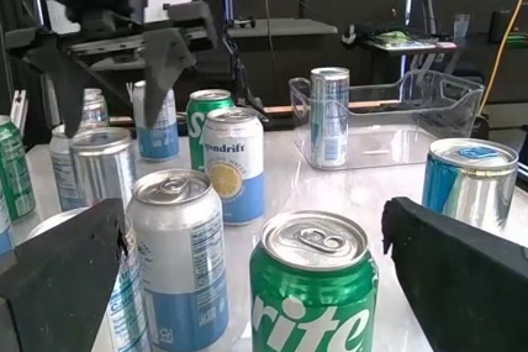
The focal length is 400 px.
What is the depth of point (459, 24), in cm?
263.4
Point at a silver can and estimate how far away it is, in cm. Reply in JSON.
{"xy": [471, 164], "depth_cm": 26.3}
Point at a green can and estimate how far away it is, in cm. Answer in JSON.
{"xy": [312, 262], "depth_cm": 18.4}
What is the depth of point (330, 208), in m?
0.475
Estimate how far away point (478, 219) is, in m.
0.274
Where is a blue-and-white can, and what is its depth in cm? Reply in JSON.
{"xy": [232, 136], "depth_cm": 40.7}
